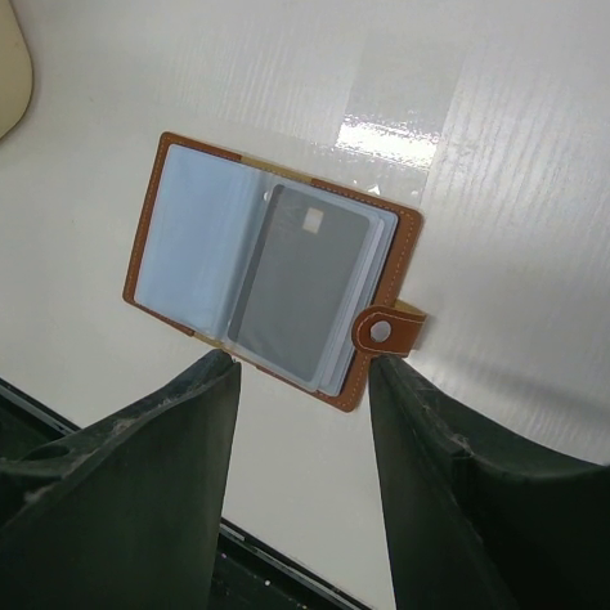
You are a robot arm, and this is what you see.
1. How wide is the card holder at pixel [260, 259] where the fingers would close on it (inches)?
Best guess: 3.8 inches.
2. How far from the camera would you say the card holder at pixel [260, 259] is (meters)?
It's about 0.255 meters away.
